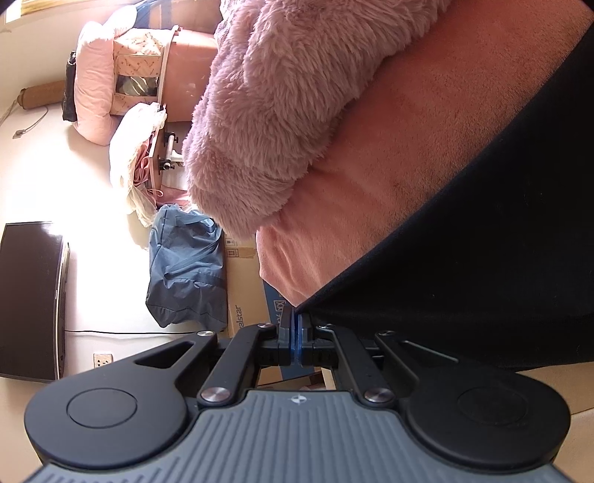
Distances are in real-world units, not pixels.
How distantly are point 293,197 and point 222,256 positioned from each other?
75.4cm

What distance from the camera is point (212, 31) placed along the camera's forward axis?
50.06 inches

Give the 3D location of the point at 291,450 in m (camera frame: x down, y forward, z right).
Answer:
(0.040, 0.044, -0.001)

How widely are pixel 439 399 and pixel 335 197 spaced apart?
0.209 m

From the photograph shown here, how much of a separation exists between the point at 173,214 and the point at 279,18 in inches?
39.47

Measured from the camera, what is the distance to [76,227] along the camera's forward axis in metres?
1.018

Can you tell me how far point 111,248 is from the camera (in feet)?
3.466

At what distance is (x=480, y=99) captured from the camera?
0.126m

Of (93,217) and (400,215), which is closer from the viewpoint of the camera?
(400,215)

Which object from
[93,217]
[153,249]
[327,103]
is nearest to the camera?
[327,103]

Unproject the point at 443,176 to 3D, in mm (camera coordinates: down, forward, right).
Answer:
(-49, 169, 101)

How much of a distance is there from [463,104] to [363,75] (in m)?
0.070

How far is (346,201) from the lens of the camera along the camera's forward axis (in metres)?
0.239

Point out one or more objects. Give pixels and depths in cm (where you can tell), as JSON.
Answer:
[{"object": "dark screen", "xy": [30, 297]}, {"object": "blue bag", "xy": [186, 268], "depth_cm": 91.9}, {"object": "black pants", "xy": [483, 260]}, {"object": "orange-pink bed sheet", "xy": [427, 130], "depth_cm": 16.1}, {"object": "cardboard box", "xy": [245, 297], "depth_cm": 98.0}]

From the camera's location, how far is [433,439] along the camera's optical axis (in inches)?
1.64

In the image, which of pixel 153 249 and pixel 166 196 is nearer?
pixel 153 249

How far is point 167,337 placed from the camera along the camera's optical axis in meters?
0.984

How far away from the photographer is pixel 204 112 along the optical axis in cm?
25.7
